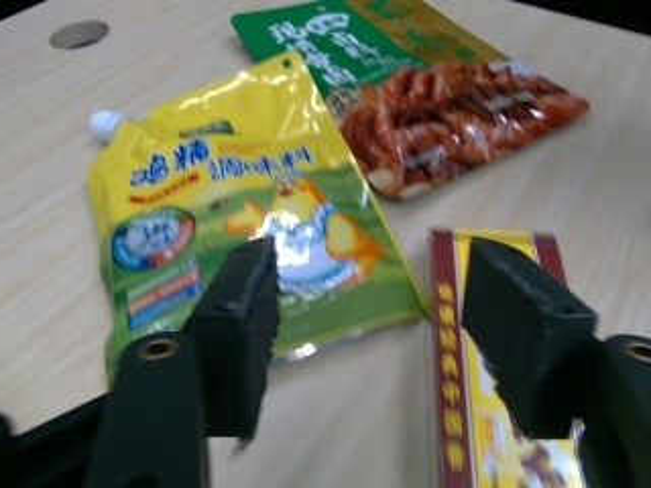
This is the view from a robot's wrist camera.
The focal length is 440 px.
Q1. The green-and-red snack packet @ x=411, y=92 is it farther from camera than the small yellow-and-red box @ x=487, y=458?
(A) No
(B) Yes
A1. (B)

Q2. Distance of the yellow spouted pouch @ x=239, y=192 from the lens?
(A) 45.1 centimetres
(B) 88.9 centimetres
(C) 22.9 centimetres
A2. (C)

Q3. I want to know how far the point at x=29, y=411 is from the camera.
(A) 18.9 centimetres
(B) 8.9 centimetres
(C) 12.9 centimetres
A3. (A)

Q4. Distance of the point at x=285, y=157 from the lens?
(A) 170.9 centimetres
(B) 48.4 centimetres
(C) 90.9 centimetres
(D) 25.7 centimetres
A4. (D)

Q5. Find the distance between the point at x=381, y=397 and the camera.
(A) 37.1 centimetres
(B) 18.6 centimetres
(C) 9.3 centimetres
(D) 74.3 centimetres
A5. (B)

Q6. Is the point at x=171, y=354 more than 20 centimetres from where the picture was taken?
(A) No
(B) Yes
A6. (A)

